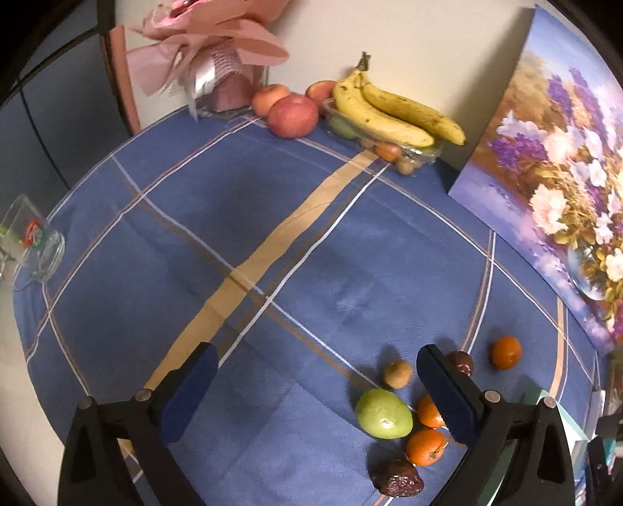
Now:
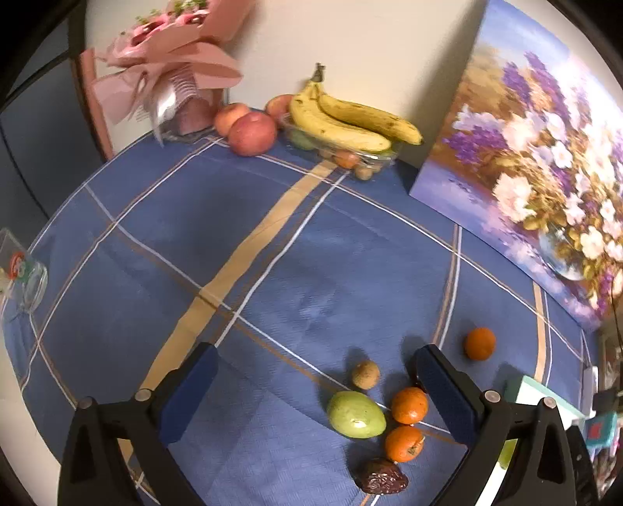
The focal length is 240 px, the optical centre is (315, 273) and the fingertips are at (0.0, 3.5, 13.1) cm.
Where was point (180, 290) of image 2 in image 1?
[210, 270]
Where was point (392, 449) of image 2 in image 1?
[414, 452]
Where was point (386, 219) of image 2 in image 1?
[425, 216]
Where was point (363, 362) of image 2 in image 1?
[397, 360]
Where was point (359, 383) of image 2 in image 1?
[391, 382]
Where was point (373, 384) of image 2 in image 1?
[405, 384]
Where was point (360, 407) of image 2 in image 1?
[391, 406]
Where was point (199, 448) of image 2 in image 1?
[215, 439]
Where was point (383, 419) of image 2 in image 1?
[411, 421]
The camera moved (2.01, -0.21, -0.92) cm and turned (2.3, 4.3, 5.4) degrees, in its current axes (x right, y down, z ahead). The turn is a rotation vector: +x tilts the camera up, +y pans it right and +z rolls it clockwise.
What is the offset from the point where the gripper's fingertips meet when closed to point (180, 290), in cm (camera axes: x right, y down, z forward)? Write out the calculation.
Same point in image 1: (210, 270)
Lens distortion: too large to triangulate
Depth ≈ 21.6 cm
Right of the camera ≈ -13.7 cm
Down from the camera ≈ 1.8 cm
Offset = (right, down, depth) - fingertips = (-13.7, 1.8, 21.6) - (0.0, 3.5, 13.1) = (-13.7, -1.7, 8.5) cm
Between the fingers? no
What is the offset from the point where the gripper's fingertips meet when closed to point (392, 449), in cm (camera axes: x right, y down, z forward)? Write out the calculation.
Same point in image 1: (414, 452)
Lens distortion: too large to triangulate
Depth ≈ 15.3 cm
Right of the camera ≈ 6.5 cm
Down from the camera ≈ 14.8 cm
Offset = (right, down, depth) - fingertips = (6.5, 14.8, 15.3) - (0.0, 3.5, 13.1) = (6.5, 11.3, 2.2) cm
Between the fingers? no
